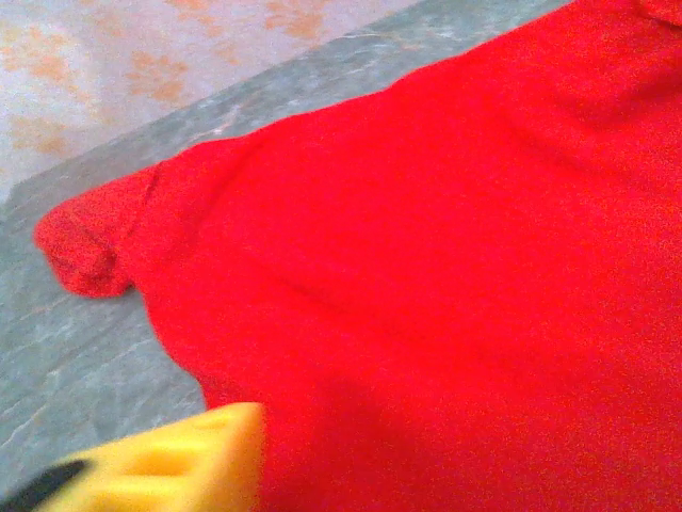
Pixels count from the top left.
Would you say point 261,193 or point 535,115 is farther from the camera?
Answer:
point 261,193
Which has the larger distance to the camera, point 571,449 or point 412,162?
Answer:
point 412,162
Please tell me the depth of point 129,42 as seen from the camera. Give it in inches. Digits only.
Answer:
13.7
Distance of point 631,473 from the lens (inches)? Digits only.
Answer:
6.3
